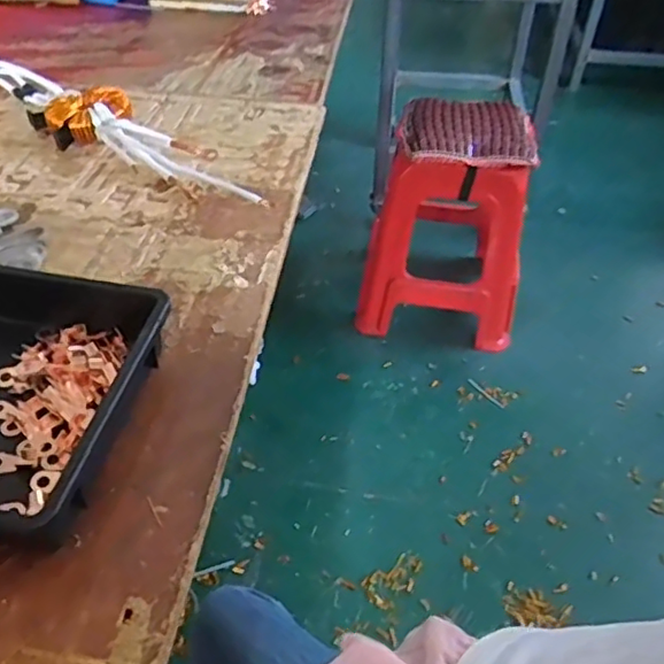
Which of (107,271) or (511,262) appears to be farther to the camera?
(511,262)

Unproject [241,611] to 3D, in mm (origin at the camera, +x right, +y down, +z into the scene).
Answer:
(-94, 291, 663)

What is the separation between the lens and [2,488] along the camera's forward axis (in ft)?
1.620

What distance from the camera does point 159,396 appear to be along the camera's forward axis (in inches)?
22.76

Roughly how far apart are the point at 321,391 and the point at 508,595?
630 millimetres

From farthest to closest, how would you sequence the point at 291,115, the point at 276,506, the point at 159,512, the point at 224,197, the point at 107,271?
the point at 276,506 → the point at 291,115 → the point at 224,197 → the point at 107,271 → the point at 159,512

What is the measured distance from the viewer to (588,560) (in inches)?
50.64

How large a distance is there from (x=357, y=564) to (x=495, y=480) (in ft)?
1.191

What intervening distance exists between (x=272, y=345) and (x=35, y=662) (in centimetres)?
124.6

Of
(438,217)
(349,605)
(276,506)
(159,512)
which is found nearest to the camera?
(159,512)

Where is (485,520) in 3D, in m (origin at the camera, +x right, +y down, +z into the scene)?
(0.316, 0.391, 1.346)

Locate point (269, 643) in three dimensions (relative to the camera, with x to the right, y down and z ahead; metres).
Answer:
(-0.061, 0.306, 0.626)

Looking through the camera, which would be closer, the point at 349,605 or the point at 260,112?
the point at 260,112

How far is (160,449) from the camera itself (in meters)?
0.541

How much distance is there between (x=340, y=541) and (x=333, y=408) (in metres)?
0.364

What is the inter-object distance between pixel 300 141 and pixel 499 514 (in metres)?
0.868

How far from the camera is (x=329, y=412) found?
1.568m

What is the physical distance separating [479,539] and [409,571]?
0.167m

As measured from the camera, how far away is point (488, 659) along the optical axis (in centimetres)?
31.5

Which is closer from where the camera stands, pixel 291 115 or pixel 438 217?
pixel 291 115

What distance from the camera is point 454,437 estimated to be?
4.971 feet

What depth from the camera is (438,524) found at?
134.3 centimetres

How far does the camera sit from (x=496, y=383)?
1.660 metres
